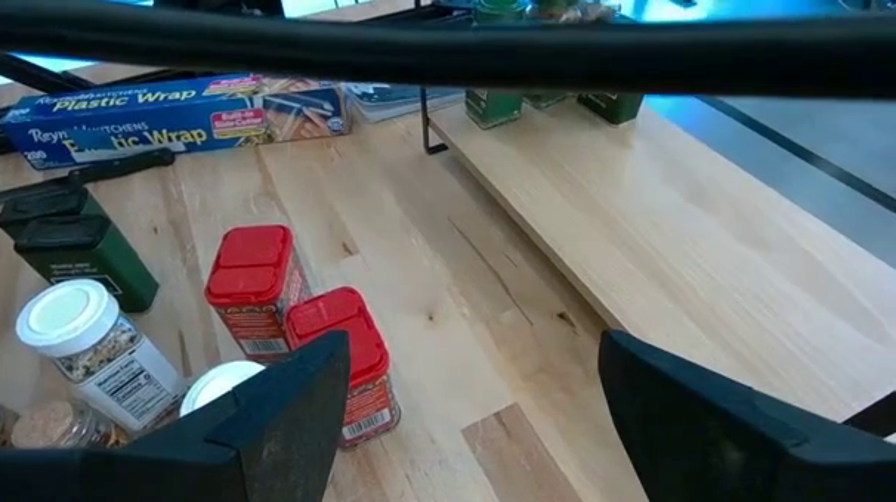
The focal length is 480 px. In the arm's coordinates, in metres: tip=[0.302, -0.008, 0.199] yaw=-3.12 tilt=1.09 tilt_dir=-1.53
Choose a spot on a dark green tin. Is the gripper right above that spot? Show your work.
Dark green tin: at (73, 245)
Going straight down, the gripper lands: below the image
Gap right in the image: about -0.263 m
Gap up in the image: about 0.171 m
Image right, in the arm's axes = (cos(yaw), sin(yaw)) = (cos(-3.12), sin(-3.12)) = (-1.000, -0.022)
Image up, in the arm's axes = (-sin(yaw), cos(yaw)) = (0.022, -1.000)
Move = gap right * image right + gap up * image up = -0.263 * (-1.000, -0.022) + 0.171 * (0.022, -1.000) = (0.267, -0.165) m
Goal = tip + move = (0.302, -0.008) + (0.267, -0.165) = (0.569, -0.173) m
Length of the move = sqrt(0.267^2 + (-0.165)^2) = 0.314 m
Lined up (within 0.02 m)? 0.314 >= 0.02, so no
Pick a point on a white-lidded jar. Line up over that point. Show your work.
White-lidded jar: at (73, 325)
Going straight down, the gripper lands: below the image
Gap right in the image: about -0.203 m
Gap up in the image: about 0.084 m
Image right, in the arm's axes = (cos(yaw), sin(yaw)) = (cos(-3.12), sin(-3.12)) = (-1.000, -0.022)
Image up, in the arm's axes = (-sin(yaw), cos(yaw)) = (0.022, -1.000)
Move = gap right * image right + gap up * image up = -0.203 * (-1.000, -0.022) + 0.084 * (0.022, -1.000) = (0.205, -0.080) m
Goal = tip + move = (0.302, -0.008) + (0.205, -0.080) = (0.507, -0.088) m
Length of the move = sqrt(0.205^2 + (-0.080)^2) = 0.220 m
Lined up already (within 0.02 m)? 0.220 >= 0.02, so no
